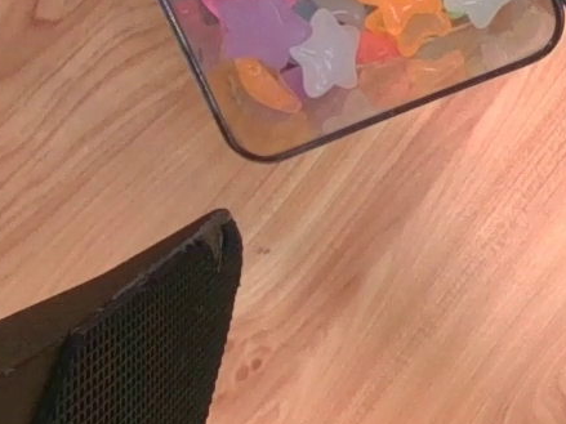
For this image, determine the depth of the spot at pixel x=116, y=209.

0.259m.

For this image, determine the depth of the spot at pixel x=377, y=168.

0.250m.

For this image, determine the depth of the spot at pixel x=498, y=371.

0.272m.

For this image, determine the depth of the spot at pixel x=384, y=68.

0.212m.

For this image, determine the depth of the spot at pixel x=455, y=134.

0.244m.

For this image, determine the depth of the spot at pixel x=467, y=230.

0.255m.

